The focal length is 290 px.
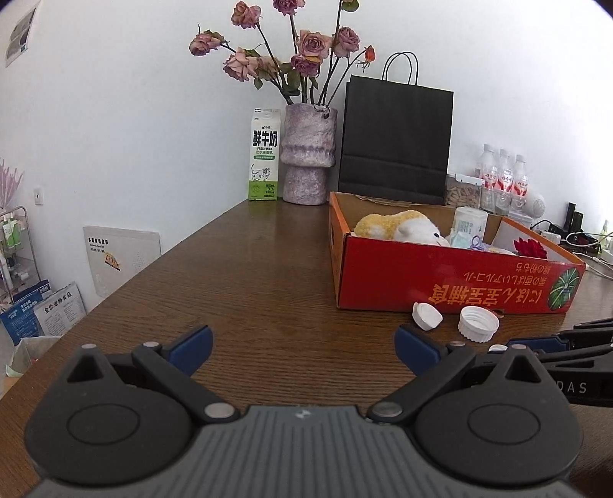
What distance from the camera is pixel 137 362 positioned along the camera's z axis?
0.077 meters

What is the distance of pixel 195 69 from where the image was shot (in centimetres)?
67.1

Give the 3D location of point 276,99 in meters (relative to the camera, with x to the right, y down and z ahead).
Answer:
(-0.076, -0.423, 0.685)

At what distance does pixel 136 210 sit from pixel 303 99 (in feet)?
2.188

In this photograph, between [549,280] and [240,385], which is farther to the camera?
[549,280]

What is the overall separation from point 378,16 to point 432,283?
755mm

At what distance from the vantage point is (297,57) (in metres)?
0.465

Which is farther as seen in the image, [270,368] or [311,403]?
[270,368]

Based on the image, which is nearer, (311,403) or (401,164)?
(311,403)

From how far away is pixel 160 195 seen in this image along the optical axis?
825 millimetres

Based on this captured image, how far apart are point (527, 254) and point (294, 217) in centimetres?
41.1

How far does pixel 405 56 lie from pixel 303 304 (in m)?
0.716

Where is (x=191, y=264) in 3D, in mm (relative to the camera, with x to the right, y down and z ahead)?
(-137, 10, 329)

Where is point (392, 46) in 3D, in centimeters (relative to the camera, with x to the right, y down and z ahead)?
(23.7, -56.1, 58.8)

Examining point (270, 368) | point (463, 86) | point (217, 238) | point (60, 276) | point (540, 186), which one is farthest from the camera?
point (60, 276)

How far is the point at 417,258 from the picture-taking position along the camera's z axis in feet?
0.754

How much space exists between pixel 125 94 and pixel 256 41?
0.483m

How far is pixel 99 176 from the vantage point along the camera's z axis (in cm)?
82.7

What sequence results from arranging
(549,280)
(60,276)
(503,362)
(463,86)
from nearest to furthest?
(503,362) < (549,280) < (463,86) < (60,276)

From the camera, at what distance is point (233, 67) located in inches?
18.24

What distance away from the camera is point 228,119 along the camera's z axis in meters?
0.719

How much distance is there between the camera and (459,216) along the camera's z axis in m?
0.351

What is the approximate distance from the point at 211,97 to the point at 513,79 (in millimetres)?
902
